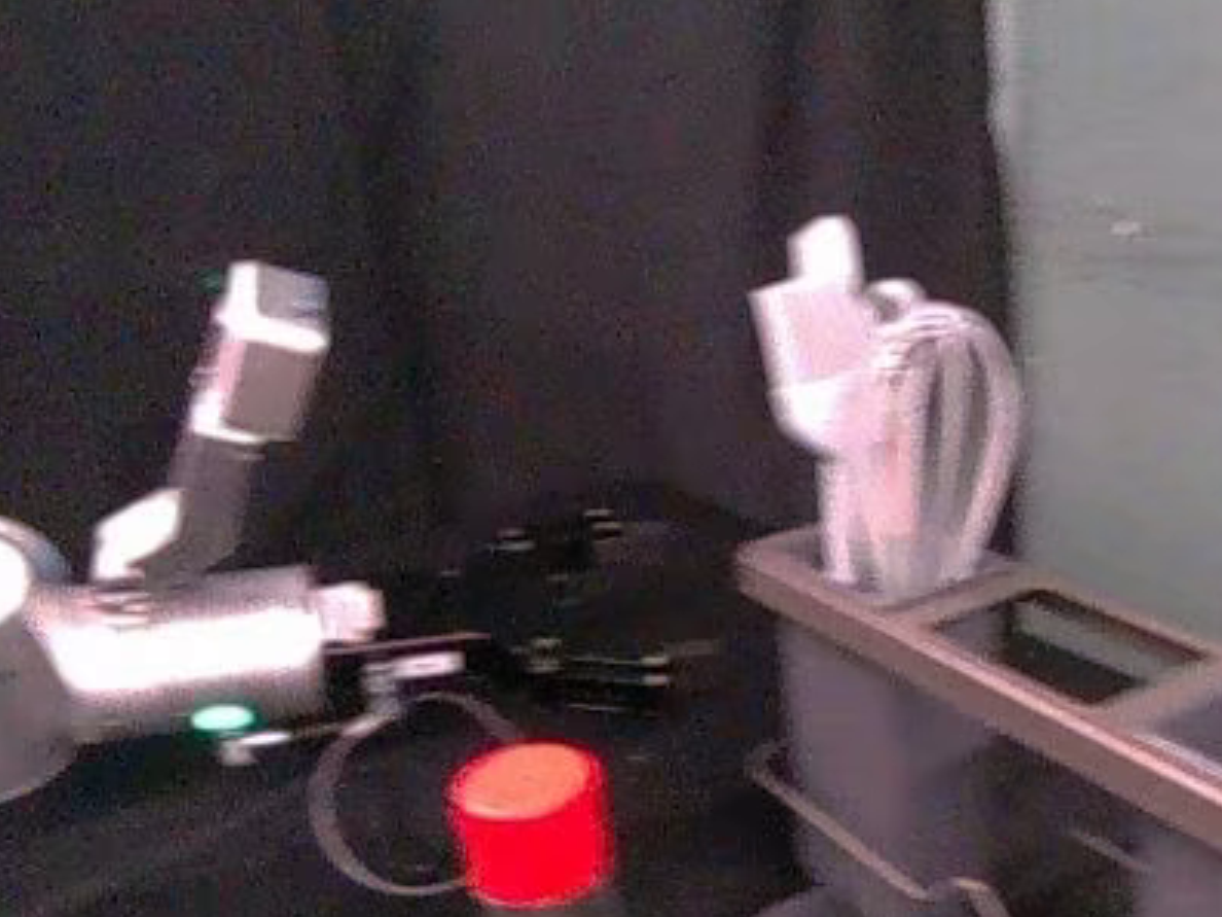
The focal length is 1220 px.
[INFO] the red cap span across: 3.1 centimetres.
[INFO] camera depth of the red cap: 24.6 centimetres.
